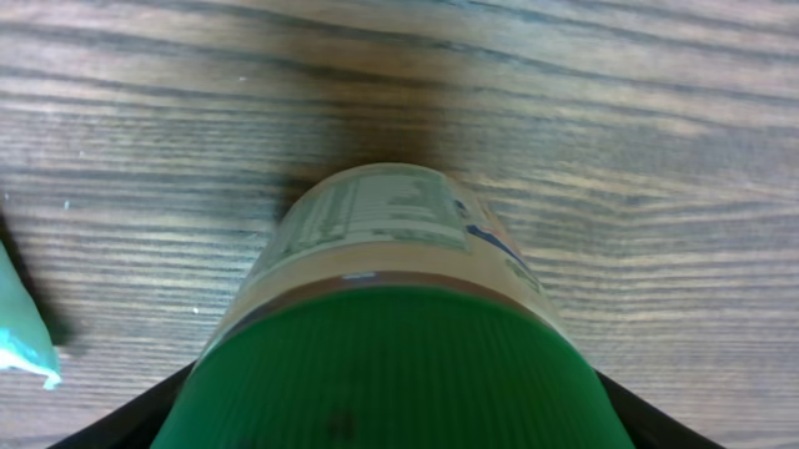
> Sweeping across the picture rightward, which of the green packet seen at column 26, row 344 or the green ribbed lid seen at column 383, row 367 gets touched last?
A. the green packet
B. the green ribbed lid
B
> If the green ribbed lid seen at column 383, row 367 started tipping sideways toward the green packet seen at column 26, row 344, which side of the green ribbed lid seen at column 383, row 367, left or right as the camera sees it, would need a brace?
A. right
B. left
B
> If depth keying removed only the more distant of the green ribbed lid seen at column 383, row 367 and the green packet seen at column 26, row 344, would the green packet seen at column 26, row 344 stay in the picture?
A. yes
B. no
B
> Comparing closeness to the camera, which of these claims is a mistake: the green packet seen at column 26, row 344 is nearer or the green ribbed lid seen at column 383, row 367 is nearer?
A. the green ribbed lid is nearer
B. the green packet is nearer
B
